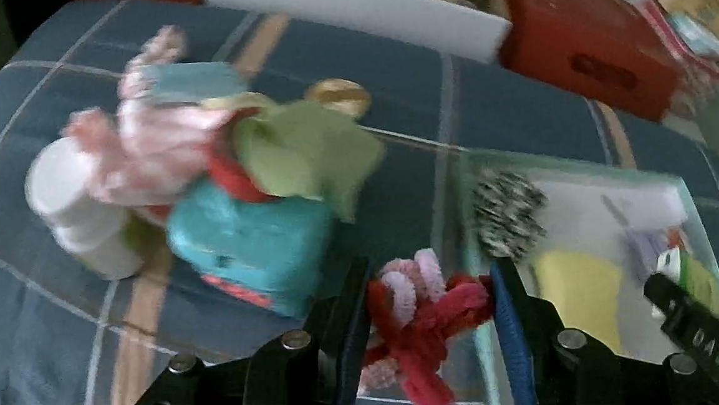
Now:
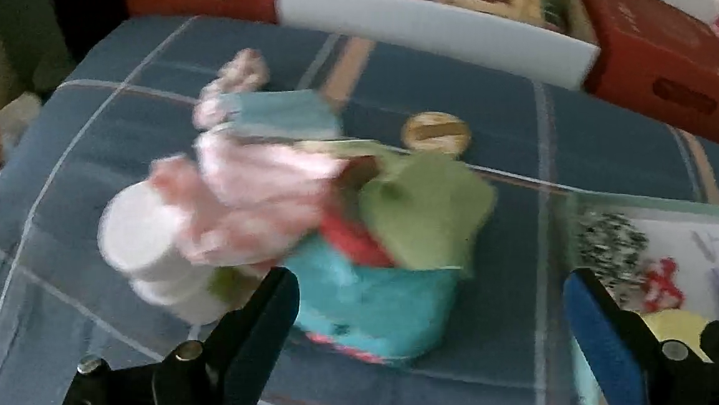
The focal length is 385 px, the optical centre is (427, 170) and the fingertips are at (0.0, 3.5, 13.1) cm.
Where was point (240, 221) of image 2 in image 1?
[140, 164]
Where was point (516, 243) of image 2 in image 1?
[410, 198]
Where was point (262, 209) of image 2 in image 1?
[161, 155]
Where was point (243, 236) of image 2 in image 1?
[142, 177]
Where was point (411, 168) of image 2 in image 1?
[286, 113]
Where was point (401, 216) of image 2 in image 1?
[272, 153]
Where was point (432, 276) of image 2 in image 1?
[305, 211]
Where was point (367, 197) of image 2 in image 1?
[242, 137]
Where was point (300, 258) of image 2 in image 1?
[191, 198]
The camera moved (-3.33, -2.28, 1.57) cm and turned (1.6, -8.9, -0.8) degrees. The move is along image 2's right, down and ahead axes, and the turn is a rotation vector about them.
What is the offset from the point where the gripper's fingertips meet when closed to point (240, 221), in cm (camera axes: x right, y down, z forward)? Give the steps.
Match in image 1: (140, 164)
Lens distortion: too large to triangulate
Estimated depth ≈ 15.5 cm
Right of the camera ≈ -8.3 cm
Down from the camera ≈ 2.2 cm
Offset = (right, down, depth) - fingertips = (-8.3, 2.2, 15.5) - (0.0, 3.5, 13.1) = (-8.3, -1.3, 2.4) cm
Between the fingers? no
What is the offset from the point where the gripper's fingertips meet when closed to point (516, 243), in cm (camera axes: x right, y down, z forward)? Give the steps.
Match in image 1: (410, 198)
Lens distortion: too large to triangulate
Estimated depth ≈ 28.4 cm
Right of the camera ≈ 6.8 cm
Down from the camera ≈ 5.5 cm
Offset = (right, down, depth) - fingertips = (6.8, 5.5, 28.4) - (0.0, 3.5, 13.1) = (6.8, 2.0, 15.3) cm
Between the fingers? no
